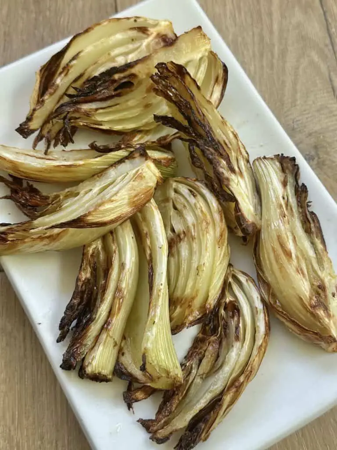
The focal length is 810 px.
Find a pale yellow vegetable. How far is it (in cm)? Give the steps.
Location: (150, 310)
Opposite edges: (150, 201), (150, 385)
Size in pixels = 385 - 201 = 184 px
Physical size ≈ 9.5 cm
Distance from the camera = focal length * physical size / size in pixels = 810 * 9.5 / 184 = 41.8 cm
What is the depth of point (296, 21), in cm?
55.0
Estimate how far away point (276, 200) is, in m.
0.443
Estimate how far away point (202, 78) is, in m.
0.472
